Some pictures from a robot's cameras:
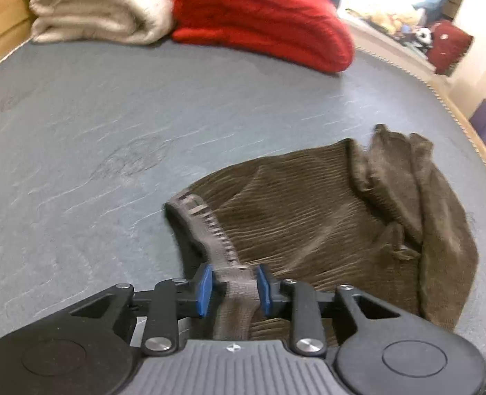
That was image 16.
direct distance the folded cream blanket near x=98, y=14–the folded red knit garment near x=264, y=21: 19.8 in
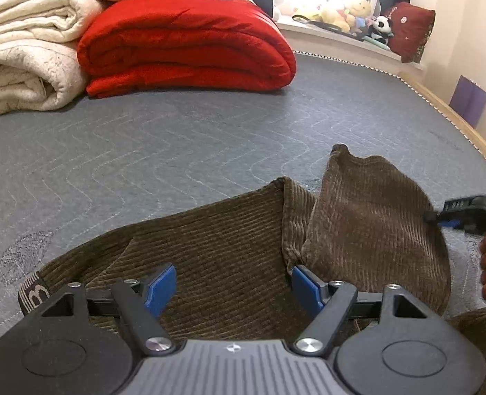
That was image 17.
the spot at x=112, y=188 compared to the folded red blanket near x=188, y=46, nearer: the spot at x=112, y=188
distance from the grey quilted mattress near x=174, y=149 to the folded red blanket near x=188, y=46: 11.2 in
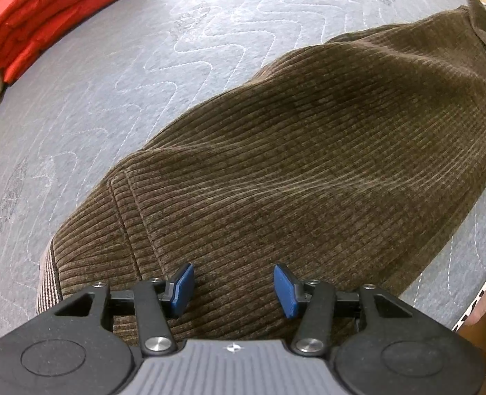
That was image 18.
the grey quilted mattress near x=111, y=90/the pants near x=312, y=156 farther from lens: the grey quilted mattress
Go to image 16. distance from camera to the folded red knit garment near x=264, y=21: 24.1 in
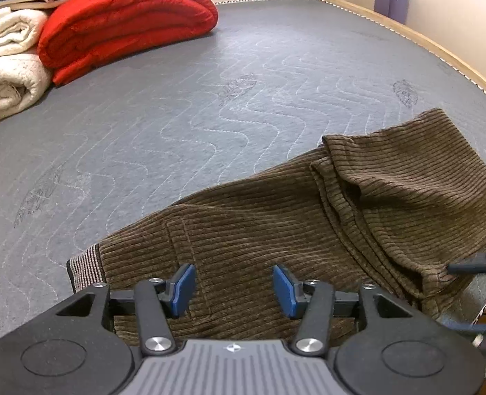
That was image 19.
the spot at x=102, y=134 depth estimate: 16.3 in
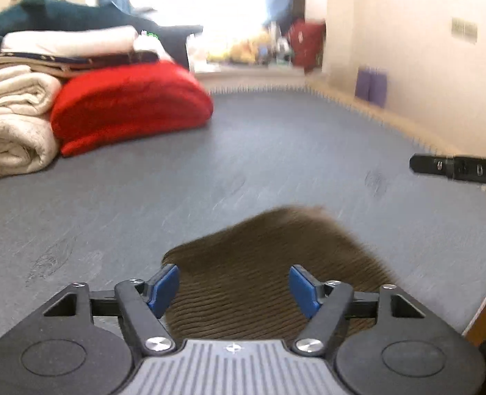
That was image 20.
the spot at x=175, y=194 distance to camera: 21.5 in
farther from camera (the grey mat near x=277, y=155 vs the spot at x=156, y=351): the grey mat near x=277, y=155
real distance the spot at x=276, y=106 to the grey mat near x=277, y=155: 21.2 in
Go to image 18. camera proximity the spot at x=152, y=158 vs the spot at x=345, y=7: the spot at x=152, y=158
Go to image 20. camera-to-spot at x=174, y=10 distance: 64.8 in
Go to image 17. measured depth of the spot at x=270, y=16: 26.8 in
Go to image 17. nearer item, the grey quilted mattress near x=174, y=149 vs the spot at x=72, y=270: the spot at x=72, y=270
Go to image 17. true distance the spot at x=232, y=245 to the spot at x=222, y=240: 0.5 in
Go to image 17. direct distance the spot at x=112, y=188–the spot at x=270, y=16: 28.5 in
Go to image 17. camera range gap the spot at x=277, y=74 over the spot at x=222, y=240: 12.9 in
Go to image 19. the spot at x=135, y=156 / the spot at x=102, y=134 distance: 4.5 in
